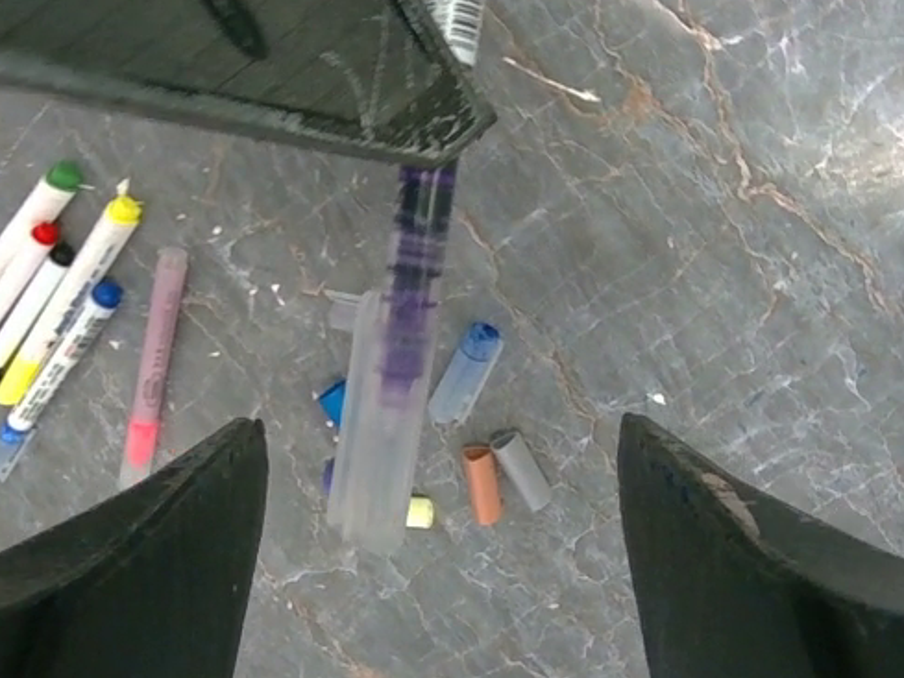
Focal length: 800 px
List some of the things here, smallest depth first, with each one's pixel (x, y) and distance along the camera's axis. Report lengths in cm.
1. blue marker: [477, 353], 29.2 cm
2. gray marker cap: [509, 447], 30.3 cm
3. brown marker cap: [479, 462], 30.9 cm
4. pink pen: [169, 276], 31.2 cm

